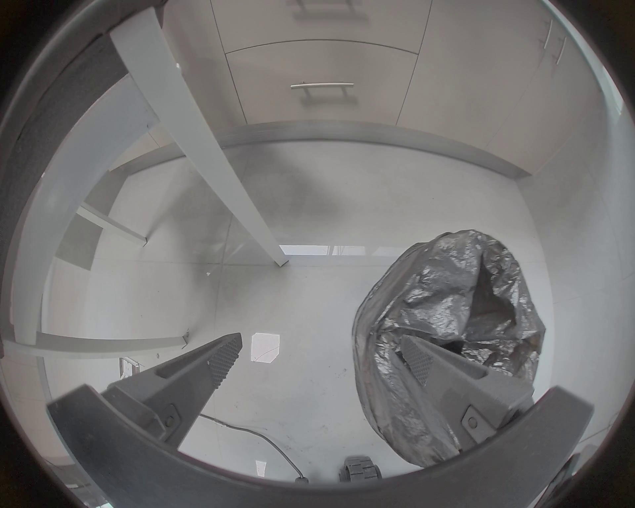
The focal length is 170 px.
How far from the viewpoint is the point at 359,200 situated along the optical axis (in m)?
0.461

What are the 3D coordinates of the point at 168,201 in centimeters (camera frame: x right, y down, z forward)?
(-53.1, -18.5, 47.8)

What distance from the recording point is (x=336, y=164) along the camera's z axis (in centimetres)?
50.9

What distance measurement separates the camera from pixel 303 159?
519 millimetres

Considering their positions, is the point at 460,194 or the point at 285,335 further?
the point at 460,194

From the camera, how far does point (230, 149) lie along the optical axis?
551 millimetres

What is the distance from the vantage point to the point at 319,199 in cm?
46.1

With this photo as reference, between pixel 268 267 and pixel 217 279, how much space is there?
13.8 cm

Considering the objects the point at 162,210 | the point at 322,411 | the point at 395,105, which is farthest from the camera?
the point at 162,210

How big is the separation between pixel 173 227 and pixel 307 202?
0.430m

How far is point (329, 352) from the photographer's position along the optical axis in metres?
0.333

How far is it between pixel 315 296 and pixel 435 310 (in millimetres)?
275

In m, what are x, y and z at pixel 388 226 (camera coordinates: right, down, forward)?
(0.187, -0.071, 0.433)

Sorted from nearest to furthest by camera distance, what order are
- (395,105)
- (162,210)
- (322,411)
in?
(322,411)
(395,105)
(162,210)

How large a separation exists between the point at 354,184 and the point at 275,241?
1.063ft

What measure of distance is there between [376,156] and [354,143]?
0.330 ft

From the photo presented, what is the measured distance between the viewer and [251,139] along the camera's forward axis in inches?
21.39

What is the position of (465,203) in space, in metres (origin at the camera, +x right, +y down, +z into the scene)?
(0.509, -0.172, 0.467)

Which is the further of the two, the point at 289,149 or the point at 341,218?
the point at 289,149

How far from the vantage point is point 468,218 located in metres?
0.447

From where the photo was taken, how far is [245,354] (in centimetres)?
33.2

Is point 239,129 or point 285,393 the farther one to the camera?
point 239,129

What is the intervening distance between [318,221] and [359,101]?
1.173ft
